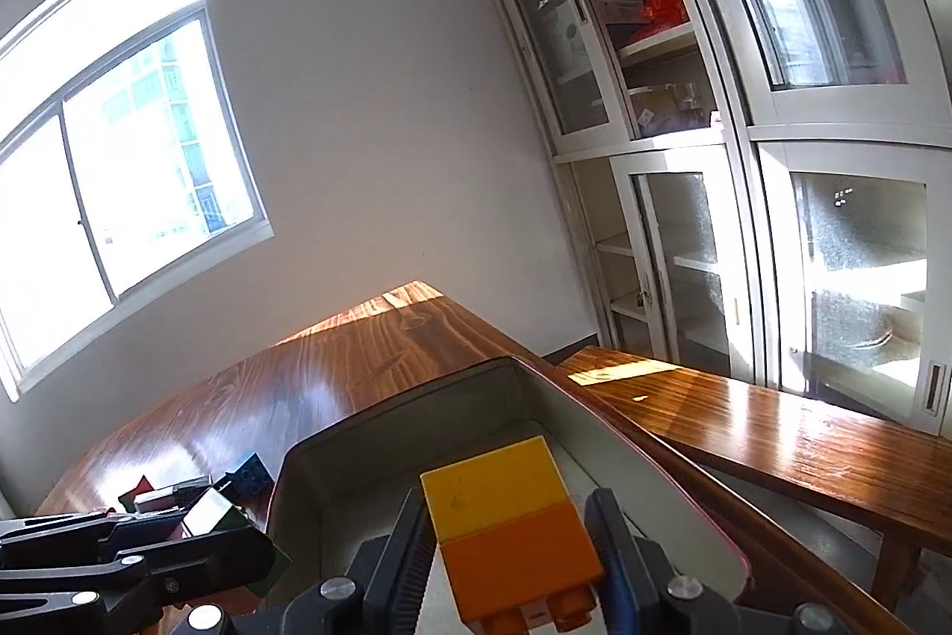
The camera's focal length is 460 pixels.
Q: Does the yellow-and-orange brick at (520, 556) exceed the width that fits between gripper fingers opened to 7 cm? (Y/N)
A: N.
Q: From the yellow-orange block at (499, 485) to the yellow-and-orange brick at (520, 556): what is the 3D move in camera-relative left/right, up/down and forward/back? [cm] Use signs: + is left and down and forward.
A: (-0.4, 1.3, -1.2)
